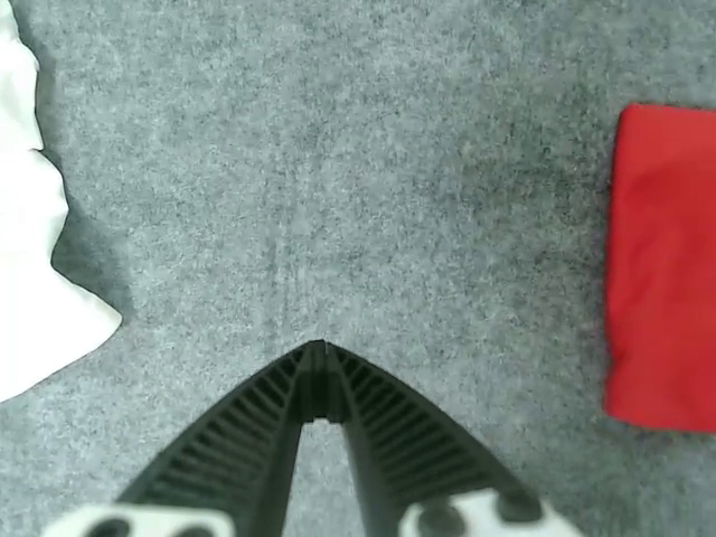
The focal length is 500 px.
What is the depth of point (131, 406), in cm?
26.9
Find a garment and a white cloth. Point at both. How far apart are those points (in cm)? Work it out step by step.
Garment: at (662, 226), depth ≈ 24.0 cm
White cloth: at (53, 321), depth ≈ 24.7 cm
Gap in the image plane ≈ 29.7 cm
Depth gap = 24.7 − 24.0 = 0.7 cm
Total distance = √(gap in the image plane² + depth gap²) = √(29.7² + 0.7²) = 29.7 cm
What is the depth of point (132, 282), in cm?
26.5
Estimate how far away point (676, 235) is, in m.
0.240
